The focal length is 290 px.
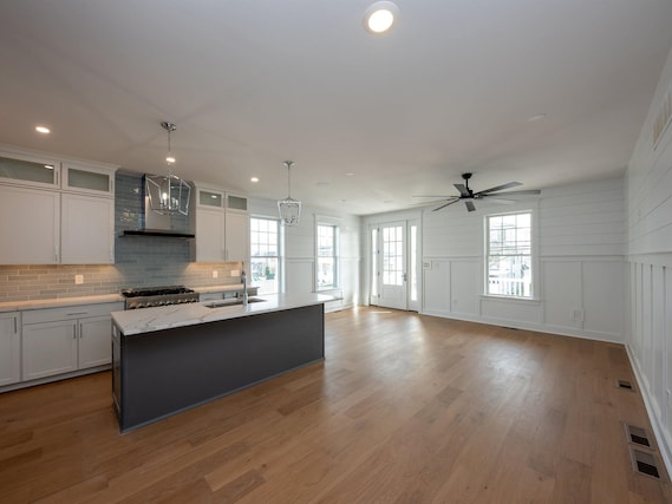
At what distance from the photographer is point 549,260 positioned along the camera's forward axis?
5484 millimetres

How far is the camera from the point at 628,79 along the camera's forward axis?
2168 mm

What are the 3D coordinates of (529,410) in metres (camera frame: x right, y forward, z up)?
(1.82, 2.81, -1.49)

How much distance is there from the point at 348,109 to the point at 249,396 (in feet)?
9.65

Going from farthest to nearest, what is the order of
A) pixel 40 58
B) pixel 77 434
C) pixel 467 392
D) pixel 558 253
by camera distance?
pixel 558 253 > pixel 467 392 > pixel 77 434 > pixel 40 58

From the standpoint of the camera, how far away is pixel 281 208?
148 inches

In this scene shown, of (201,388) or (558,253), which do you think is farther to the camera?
(558,253)

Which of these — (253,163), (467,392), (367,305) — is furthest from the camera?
(367,305)

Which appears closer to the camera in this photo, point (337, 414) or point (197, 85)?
point (197, 85)

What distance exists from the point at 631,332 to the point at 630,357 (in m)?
0.34

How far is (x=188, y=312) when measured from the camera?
2.80m

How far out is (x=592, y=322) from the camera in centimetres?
508

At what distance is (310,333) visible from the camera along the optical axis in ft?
12.7

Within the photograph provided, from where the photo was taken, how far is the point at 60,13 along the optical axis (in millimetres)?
1462

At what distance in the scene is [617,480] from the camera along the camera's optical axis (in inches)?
77.6

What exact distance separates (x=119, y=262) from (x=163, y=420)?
2.67 meters

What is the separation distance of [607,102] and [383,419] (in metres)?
3.28

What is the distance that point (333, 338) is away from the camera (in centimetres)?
513

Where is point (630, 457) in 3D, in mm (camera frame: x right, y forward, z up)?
(2134, 2191, -1493)

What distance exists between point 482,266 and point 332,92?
5.30 m

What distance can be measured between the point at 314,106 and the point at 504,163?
2.88 m

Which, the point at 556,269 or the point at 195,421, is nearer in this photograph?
the point at 195,421

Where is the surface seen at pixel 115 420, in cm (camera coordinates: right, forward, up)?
(-197, 254, -150)
